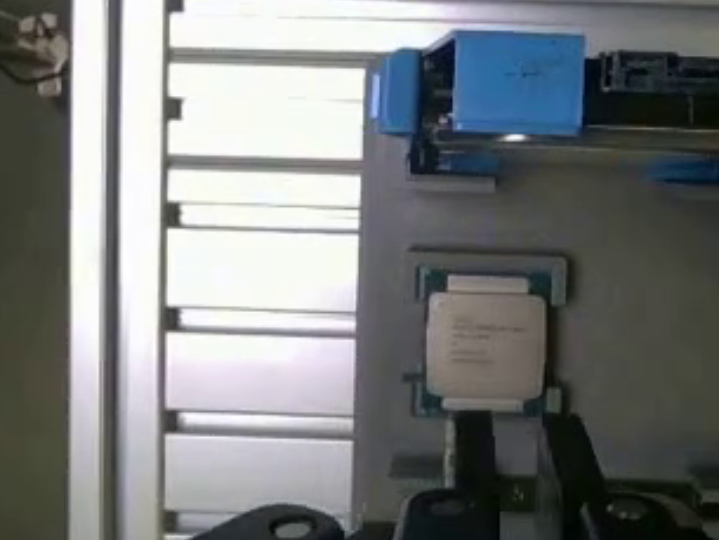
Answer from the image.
Operator: What's the depth of the cpu @ (486, 340) in this frame?
Robot: about 0.330 m
Operator: Checking: how far is the grey holder @ (651, 291) from my camera right now?
Robot: about 0.335 m
Operator: Checking: how far is point (95, 175) from my camera right now?
Robot: about 0.356 m
Operator: Tell me: point (637, 22) or point (29, 406), which is nearer the camera?
Robot: point (637, 22)
Operator: Checking: how far is point (505, 225) from my camera right now?
Robot: about 0.337 m
Operator: How far into the scene is point (687, 423), counting from the camera?
Robot: about 0.340 m
